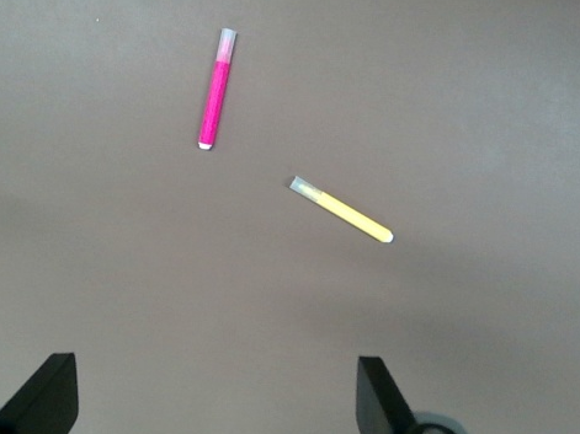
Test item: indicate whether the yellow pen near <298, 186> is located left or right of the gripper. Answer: right
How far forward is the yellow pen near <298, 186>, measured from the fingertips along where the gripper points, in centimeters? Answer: around 38.8 centimeters
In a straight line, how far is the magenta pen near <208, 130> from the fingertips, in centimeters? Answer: around 39.5 centimeters
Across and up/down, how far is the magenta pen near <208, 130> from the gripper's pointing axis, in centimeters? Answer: left 3.6 centimeters, up 8.8 centimeters
